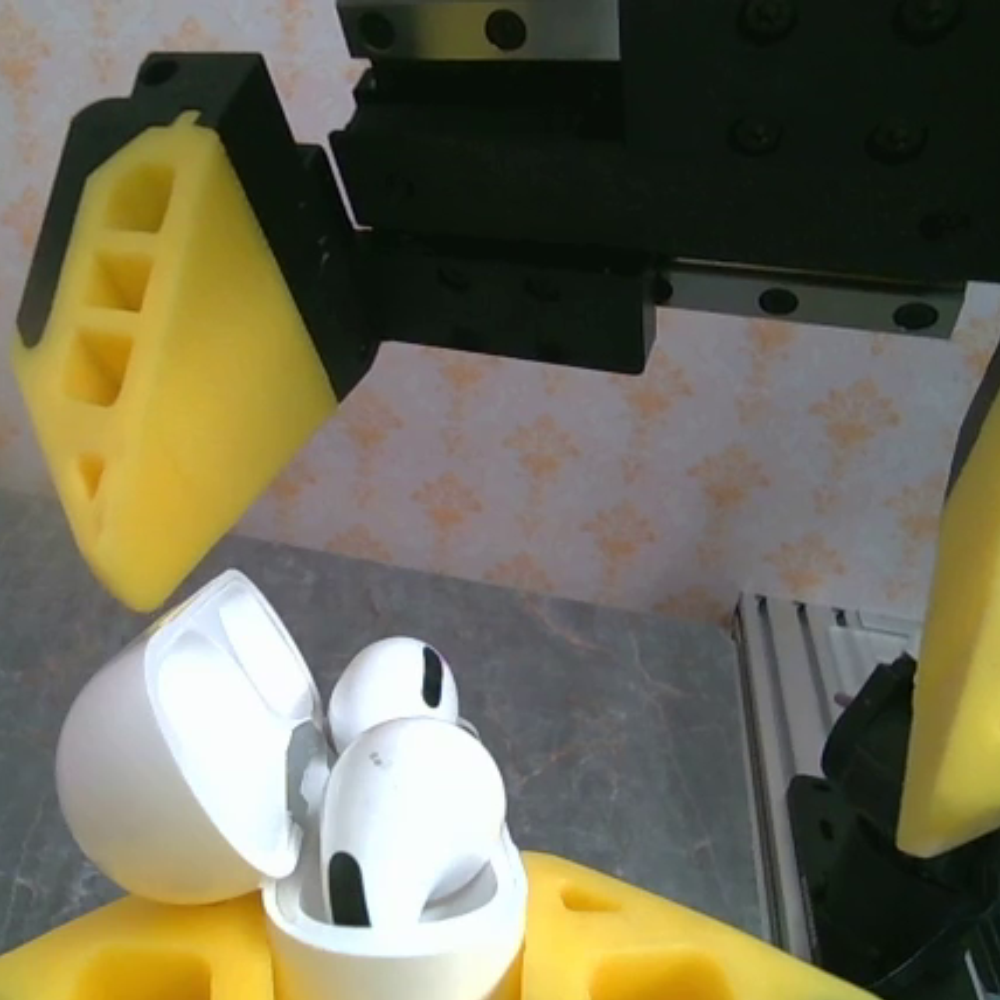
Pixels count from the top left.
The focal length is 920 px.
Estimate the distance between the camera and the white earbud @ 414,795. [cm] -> The camera is 7.2 centimetres from the white earbud @ 414,795.
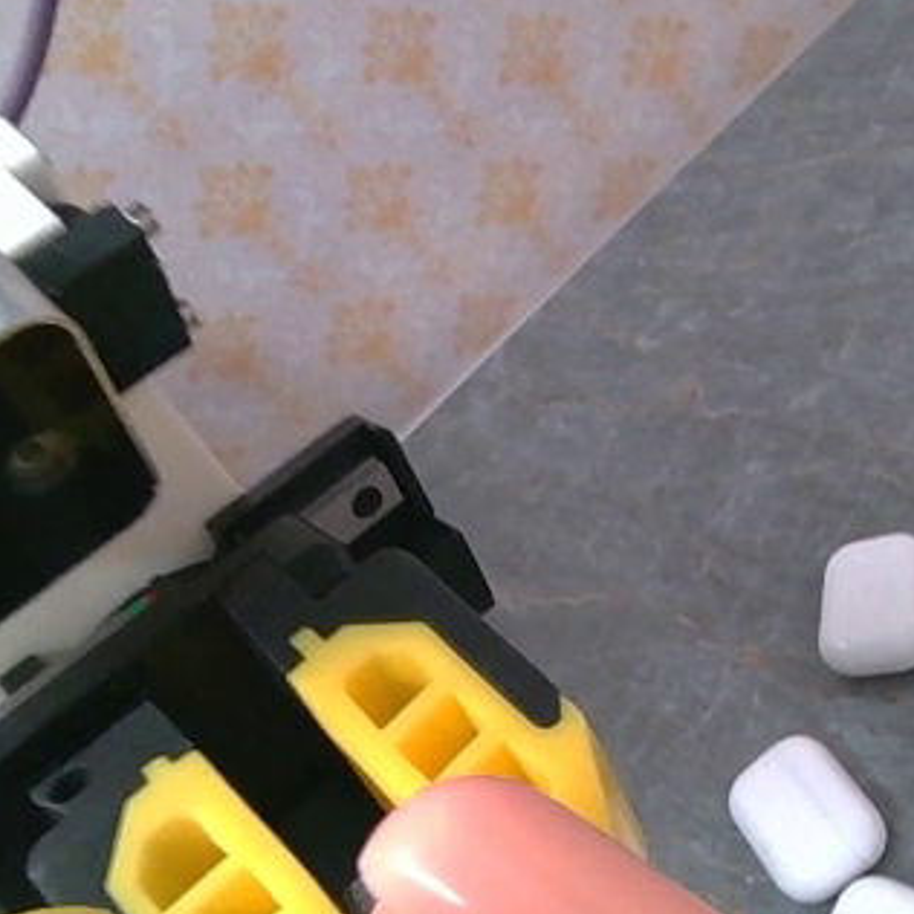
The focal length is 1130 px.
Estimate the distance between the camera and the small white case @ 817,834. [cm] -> The camera is 39.9 centimetres from the small white case @ 817,834.
